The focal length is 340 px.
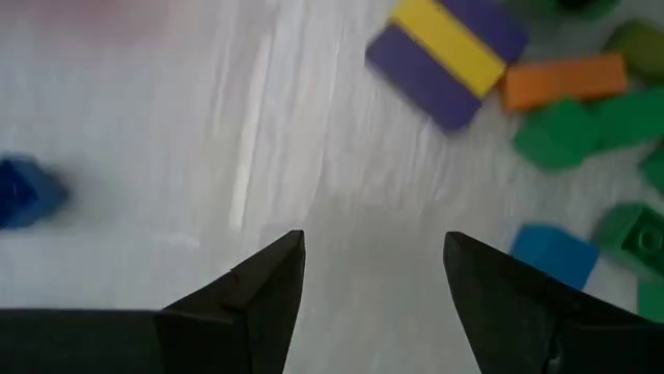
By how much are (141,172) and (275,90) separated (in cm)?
9.9

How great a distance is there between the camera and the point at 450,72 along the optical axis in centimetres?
20.2

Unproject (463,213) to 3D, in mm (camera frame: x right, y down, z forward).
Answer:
(81, 14, 213)

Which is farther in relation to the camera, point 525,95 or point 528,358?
point 525,95

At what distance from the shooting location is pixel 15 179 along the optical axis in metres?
0.19

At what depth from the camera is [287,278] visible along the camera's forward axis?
0.09m

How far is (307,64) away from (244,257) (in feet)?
0.42

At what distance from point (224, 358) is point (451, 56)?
0.670 ft

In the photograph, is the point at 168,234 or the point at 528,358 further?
the point at 168,234

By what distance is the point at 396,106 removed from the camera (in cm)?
21.6

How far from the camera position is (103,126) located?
212 mm

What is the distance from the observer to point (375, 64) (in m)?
0.20

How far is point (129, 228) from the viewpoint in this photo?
209 mm

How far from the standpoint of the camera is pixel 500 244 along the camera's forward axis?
0.695 feet

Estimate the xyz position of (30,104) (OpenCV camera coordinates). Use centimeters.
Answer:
(-19.3, -5.5, 21.1)

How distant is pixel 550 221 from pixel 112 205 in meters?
0.28

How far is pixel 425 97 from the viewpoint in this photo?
0.20 meters

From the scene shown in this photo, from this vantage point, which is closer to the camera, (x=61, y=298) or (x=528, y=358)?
(x=528, y=358)

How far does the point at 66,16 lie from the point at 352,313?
0.26 metres

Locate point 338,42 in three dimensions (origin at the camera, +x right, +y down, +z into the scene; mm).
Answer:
(2, -96, 217)

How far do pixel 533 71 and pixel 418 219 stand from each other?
115mm
